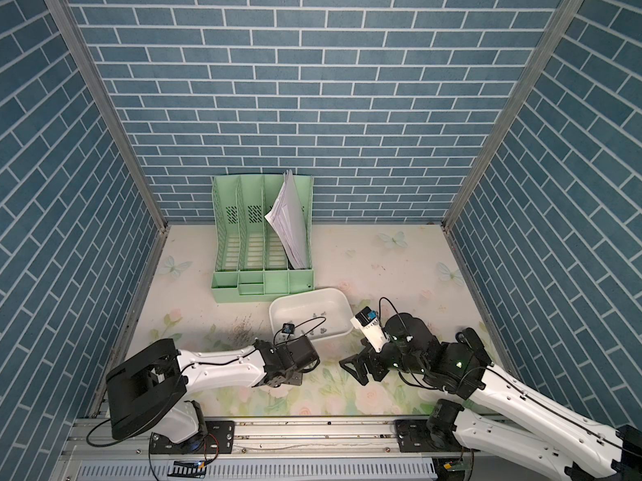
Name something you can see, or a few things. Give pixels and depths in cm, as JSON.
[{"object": "green plastic file organizer", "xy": [250, 262], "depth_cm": 110.4}]
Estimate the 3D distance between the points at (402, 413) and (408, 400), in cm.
4.0
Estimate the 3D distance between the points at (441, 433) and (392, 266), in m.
0.567
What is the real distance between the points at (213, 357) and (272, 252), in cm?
63.9
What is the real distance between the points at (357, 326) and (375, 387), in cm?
28.1
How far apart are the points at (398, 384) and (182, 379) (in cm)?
63.0
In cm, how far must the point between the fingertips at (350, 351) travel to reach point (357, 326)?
10.4
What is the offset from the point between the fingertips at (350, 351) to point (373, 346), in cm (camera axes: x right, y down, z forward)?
3.2, -4.2, -9.2
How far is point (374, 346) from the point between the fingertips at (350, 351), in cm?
10.7
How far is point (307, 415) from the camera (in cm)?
79.0
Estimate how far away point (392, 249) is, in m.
1.157
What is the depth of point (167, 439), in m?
0.743
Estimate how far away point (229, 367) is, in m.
0.520
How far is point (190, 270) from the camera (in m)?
1.082
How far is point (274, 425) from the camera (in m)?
0.784
